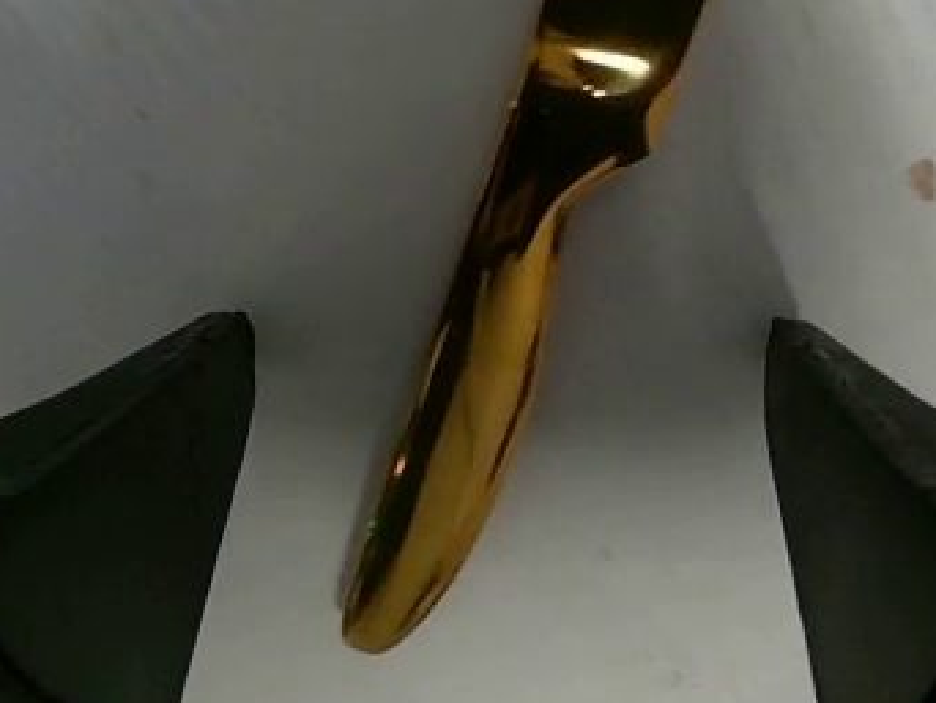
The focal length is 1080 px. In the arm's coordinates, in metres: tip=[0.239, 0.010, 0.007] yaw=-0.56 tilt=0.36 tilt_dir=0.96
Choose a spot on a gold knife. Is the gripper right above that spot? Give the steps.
Gold knife: pixel (589, 75)
Where the gripper would land: (501, 341)
Offset right in the picture ≈ 0.012 m
Offset up in the picture ≈ 0.042 m
Picture right, in the arm's axes = (cos(yaw), sin(yaw)) = (cos(-0.56), sin(-0.56)) = (0.847, -0.531)
Picture up, in the arm's axes = (-sin(yaw), cos(yaw)) = (0.531, 0.847)
Move = offset right × picture right + offset up × picture up = 0.012 × (0.847, -0.531) + 0.042 × (0.531, 0.847) = (0.032, 0.029) m
Goal = tip + move = (0.239, 0.010) + (0.032, 0.029) = (0.271, 0.039) m
Length of the move = √(0.032² + 0.029²) = 0.043 m
Lined up (within 0.02 m)? 0.043 ≥ 0.02, so no
